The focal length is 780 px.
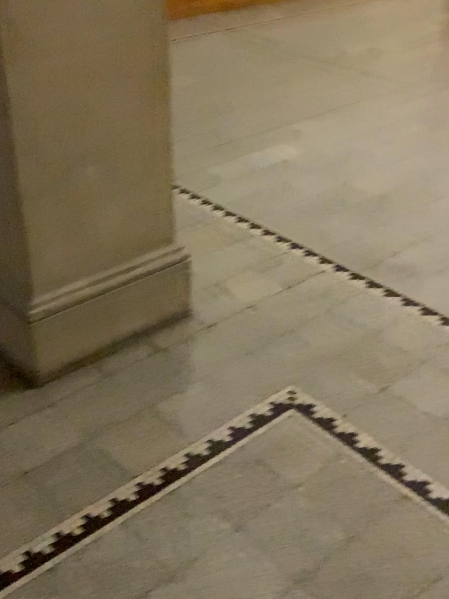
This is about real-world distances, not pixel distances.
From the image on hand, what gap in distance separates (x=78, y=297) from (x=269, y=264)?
0.89m

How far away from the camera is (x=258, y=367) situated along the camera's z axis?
2465mm

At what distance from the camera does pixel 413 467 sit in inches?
82.2

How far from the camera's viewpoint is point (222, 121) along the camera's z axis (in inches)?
171

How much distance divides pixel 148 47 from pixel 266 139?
2.03m

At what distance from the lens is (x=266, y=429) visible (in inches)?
87.7

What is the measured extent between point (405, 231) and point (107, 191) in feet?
4.78

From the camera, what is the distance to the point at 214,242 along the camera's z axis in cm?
315

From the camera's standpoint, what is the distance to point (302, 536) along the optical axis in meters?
1.90

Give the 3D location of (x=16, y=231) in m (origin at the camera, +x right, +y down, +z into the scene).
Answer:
(-0.59, -0.19, 2.21)

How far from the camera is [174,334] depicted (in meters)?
2.61

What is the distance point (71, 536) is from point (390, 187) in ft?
7.68

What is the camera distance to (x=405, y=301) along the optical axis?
278cm

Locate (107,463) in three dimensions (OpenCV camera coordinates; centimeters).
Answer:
(-31, 43, 211)

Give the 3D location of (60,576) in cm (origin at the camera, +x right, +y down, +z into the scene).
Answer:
(-37, 62, 180)

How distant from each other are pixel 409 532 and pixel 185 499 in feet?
1.80

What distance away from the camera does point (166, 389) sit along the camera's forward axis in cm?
237
